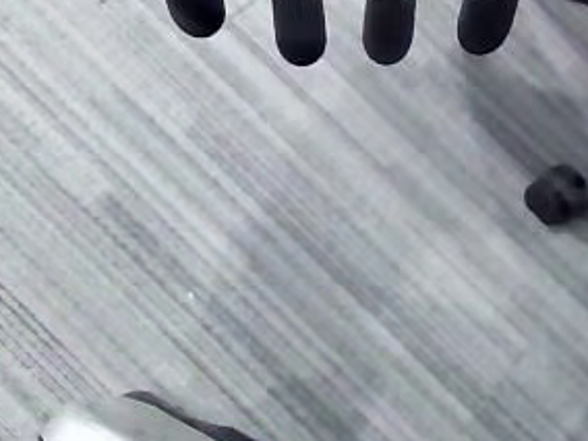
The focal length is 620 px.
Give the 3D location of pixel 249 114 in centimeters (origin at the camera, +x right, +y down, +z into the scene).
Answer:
(-4.3, -10.5, 62.8)

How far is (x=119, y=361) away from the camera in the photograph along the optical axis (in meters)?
0.590

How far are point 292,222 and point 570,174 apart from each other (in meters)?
0.291

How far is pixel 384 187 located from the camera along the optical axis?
2.050 ft

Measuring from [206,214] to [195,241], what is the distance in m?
0.026

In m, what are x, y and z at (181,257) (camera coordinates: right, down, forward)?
(-0.098, 0.031, 0.604)

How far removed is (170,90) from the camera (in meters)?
0.627

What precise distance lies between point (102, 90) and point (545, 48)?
0.470 m

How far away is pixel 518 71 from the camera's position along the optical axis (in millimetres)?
655

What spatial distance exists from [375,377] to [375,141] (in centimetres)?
22.7

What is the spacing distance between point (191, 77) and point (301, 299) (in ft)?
0.786

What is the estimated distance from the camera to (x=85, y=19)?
633mm

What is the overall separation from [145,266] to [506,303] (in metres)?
0.343

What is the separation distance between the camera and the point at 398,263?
61.5 cm

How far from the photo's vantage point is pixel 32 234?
1.977ft

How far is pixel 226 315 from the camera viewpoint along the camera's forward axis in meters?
0.599

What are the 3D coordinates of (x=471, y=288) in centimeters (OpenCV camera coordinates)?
(17.6, 6.9, 61.5)

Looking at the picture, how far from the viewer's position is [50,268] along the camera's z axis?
599 millimetres
